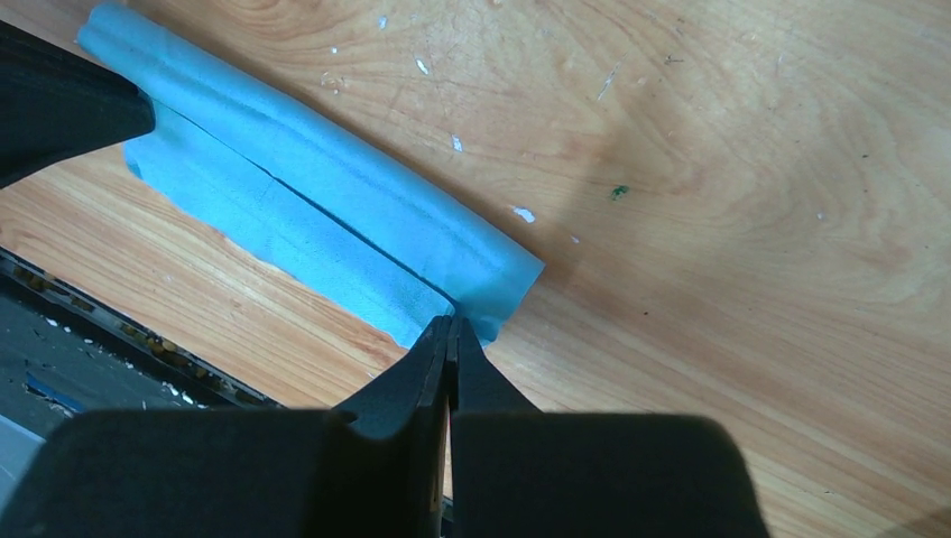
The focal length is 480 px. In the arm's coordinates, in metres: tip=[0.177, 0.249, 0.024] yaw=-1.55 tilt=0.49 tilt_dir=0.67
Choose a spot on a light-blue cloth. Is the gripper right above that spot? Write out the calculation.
Light-blue cloth: pixel (322, 206)
Spot straight below the gripper: (461, 313)
Offset right in the image ≈ -0.043 m
Offset up in the image ≈ 0.033 m
Image right, in the arm's axes = (cos(yaw), sin(yaw)) = (cos(-1.55), sin(-1.55)) = (0.021, -1.000)
Image up, in the arm's axes = (-sin(yaw), cos(yaw)) = (1.000, 0.021)
Move = offset right * image right + offset up * image up = -0.043 * (0.021, -1.000) + 0.033 * (1.000, 0.021) = (0.032, 0.044) m
New position = tip + move = (0.177, 0.249) + (0.032, 0.044) = (0.209, 0.293) m
Length of the move = sqrt(0.032^2 + 0.044^2) = 0.054 m
Lined up (within 0.02 m)? 0.054 >= 0.02, so no
